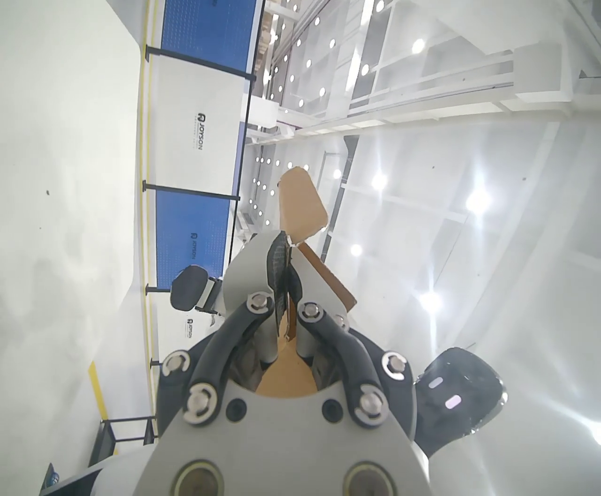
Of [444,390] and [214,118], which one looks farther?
[214,118]

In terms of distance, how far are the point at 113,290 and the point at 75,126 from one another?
1.165ft

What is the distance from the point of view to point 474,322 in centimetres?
380.8

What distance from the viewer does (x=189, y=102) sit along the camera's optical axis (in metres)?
2.409

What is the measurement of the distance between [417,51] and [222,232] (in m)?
4.860

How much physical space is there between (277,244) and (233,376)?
0.066 m

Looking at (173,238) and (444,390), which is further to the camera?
(173,238)

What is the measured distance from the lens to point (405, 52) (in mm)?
4071

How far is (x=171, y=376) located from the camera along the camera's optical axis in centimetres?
6.7

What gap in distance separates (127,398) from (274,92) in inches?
368.95

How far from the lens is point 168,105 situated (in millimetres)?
2367

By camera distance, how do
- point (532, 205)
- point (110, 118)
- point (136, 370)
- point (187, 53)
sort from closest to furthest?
point (110, 118) → point (187, 53) → point (136, 370) → point (532, 205)

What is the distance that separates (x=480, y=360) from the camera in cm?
49.2

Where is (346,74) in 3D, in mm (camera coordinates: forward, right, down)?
(5350, 1458, -4368)

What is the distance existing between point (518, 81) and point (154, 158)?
16.067 feet

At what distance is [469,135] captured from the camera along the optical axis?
3855 millimetres

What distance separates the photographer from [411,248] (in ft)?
15.136

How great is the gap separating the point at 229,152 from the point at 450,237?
13.316 feet

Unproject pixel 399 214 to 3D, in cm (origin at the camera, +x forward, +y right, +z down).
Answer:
(485.7, 245.0, -81.5)

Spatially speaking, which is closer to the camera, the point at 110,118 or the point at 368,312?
the point at 110,118

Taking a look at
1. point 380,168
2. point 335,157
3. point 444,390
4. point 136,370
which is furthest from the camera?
point 335,157

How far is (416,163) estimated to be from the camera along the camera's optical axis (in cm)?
460.8

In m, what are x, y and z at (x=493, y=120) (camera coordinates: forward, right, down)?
(3.549, 3.523, -2.238)
